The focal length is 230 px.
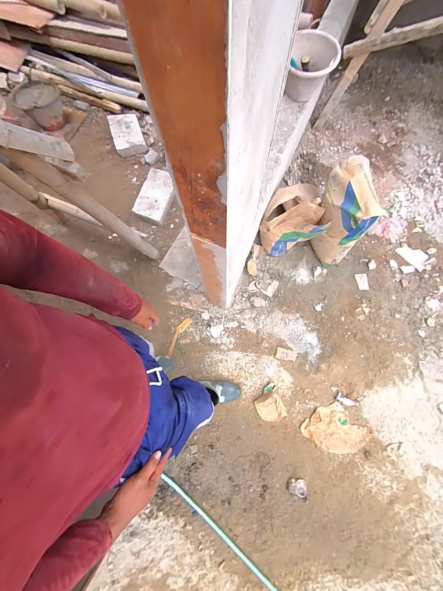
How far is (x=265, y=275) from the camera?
142.8 centimetres

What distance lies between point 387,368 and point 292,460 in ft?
2.50

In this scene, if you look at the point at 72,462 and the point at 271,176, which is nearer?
the point at 72,462

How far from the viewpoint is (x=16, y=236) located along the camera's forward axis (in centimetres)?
29.9

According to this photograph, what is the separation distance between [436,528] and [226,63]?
7.018ft

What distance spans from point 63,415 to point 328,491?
1454 millimetres

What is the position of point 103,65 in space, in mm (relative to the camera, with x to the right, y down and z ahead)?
(-931, -1807, 1786)

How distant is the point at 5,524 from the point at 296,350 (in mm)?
1269

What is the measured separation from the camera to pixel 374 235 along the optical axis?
156.3 cm

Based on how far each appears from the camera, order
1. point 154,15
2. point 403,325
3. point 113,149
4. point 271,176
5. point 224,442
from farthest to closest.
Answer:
point 113,149 > point 403,325 > point 224,442 > point 271,176 > point 154,15

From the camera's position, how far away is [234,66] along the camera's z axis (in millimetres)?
250

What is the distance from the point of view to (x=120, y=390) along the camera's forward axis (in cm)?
31.6

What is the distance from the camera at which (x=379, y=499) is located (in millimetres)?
1173

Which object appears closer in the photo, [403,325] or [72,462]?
[72,462]

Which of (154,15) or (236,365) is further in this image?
(236,365)

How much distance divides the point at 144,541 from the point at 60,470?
48.73 inches

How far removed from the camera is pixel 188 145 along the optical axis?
0.34 meters

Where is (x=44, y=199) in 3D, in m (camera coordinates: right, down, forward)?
(-1.009, -0.548, 1.292)

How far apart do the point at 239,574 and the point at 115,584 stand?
0.55 m

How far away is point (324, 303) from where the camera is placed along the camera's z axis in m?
1.40

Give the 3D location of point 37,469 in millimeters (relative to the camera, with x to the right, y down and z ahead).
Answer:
(-162, 152, 199)

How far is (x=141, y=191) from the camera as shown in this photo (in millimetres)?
1509

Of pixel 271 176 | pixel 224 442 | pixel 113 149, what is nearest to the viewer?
pixel 271 176
